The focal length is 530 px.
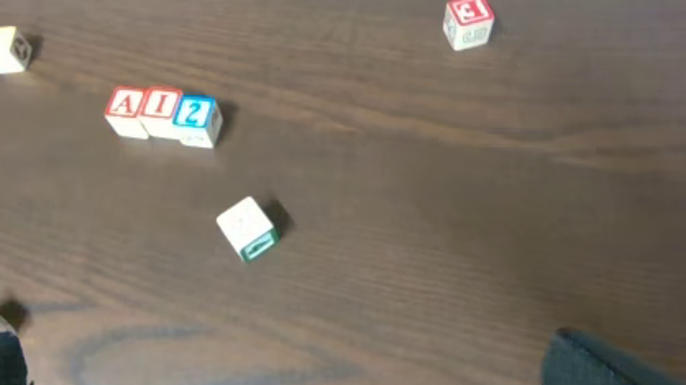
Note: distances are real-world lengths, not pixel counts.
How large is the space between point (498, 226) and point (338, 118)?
148mm

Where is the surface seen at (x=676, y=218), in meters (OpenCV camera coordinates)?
(0.226, 0.017, 0.394)

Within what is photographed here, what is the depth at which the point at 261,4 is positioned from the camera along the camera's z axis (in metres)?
0.50

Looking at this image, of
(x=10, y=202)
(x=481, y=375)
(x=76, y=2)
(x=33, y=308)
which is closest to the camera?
(x=481, y=375)

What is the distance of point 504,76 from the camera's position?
453 millimetres

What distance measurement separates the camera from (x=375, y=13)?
0.49 metres

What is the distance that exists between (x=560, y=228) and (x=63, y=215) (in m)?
0.38

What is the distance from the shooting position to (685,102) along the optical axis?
0.43m

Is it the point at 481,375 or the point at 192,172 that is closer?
the point at 481,375

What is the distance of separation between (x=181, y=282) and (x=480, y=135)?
254 millimetres

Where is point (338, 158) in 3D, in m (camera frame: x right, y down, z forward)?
(-0.005, -0.027, 0.424)

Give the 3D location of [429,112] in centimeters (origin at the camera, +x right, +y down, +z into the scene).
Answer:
(6.8, -6.5, 44.0)

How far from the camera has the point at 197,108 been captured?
411 millimetres

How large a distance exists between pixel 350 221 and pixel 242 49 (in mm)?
197

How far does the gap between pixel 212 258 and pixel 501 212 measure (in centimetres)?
21.3

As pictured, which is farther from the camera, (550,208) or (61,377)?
(550,208)

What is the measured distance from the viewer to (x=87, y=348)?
361 mm

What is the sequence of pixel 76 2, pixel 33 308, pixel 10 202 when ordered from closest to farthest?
pixel 33 308, pixel 10 202, pixel 76 2

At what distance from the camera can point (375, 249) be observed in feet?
1.28

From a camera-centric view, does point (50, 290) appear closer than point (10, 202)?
Yes

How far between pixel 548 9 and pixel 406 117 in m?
0.17

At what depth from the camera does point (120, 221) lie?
0.40m

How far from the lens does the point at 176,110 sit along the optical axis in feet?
1.35
